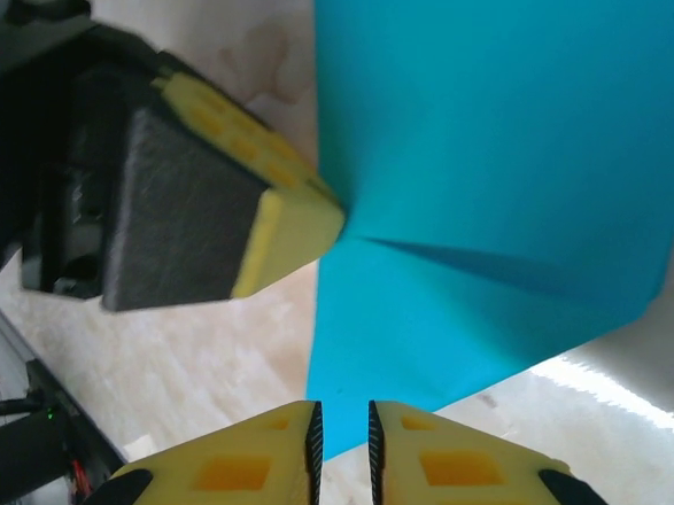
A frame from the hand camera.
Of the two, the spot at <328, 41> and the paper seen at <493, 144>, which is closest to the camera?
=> paper seen at <493, 144>
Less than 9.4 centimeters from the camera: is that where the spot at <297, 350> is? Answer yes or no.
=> No
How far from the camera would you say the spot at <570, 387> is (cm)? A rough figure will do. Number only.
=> 11
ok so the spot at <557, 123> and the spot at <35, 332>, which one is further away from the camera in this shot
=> spot at <35, 332>
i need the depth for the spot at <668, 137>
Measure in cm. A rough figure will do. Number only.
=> 9
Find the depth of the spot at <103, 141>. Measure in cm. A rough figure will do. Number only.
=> 10
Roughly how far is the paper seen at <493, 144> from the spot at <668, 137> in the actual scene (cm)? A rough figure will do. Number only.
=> 4
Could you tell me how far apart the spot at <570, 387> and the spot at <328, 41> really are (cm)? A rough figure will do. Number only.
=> 12
